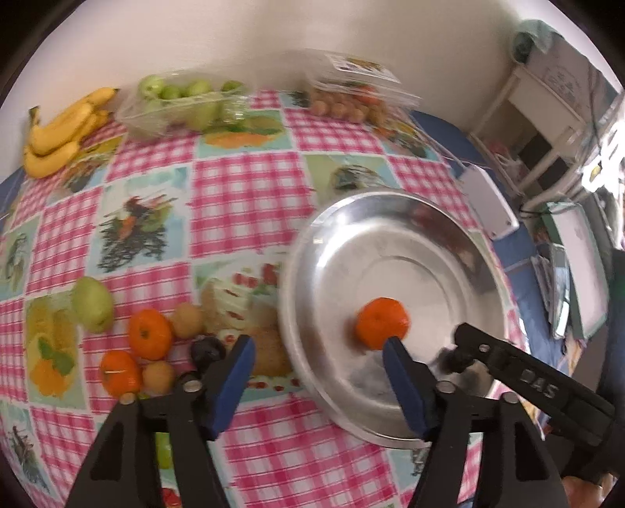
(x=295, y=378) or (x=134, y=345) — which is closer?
(x=134, y=345)

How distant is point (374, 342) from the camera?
0.573 ft

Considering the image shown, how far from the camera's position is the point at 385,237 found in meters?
0.238

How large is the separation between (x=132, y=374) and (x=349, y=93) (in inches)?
14.91

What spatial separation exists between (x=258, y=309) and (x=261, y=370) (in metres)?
0.048

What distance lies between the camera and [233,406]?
0.260ft

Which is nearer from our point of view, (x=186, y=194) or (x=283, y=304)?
(x=283, y=304)

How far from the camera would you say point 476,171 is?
0.289 m

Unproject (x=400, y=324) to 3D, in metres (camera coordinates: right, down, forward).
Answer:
(0.062, 0.037, 0.168)

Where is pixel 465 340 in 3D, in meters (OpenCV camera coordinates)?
(0.110, 0.048, 0.148)

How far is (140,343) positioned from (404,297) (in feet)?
0.744

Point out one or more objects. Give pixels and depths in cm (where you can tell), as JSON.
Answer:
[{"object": "steel bowl", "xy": [429, 219], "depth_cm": 23.9}, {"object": "green pear", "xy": [92, 304]}, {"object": "tangerine", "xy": [381, 321], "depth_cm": 17.0}, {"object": "dark plum", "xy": [207, 351], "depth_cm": 14.4}]

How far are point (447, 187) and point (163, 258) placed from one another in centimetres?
37.8

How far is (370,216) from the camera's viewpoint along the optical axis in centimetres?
22.9

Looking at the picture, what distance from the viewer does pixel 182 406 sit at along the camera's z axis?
0.061m

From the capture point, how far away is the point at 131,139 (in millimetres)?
226

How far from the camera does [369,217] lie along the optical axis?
230 millimetres

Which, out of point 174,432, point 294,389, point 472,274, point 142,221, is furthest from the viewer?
point 472,274
